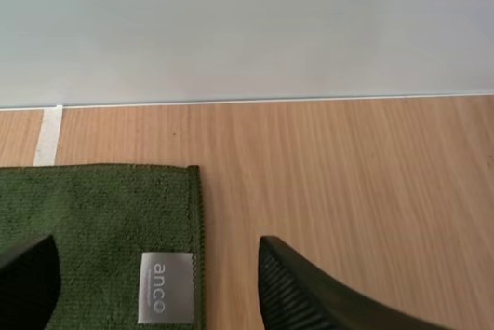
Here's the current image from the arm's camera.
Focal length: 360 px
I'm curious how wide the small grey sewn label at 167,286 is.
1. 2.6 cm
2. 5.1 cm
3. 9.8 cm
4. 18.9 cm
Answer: 1
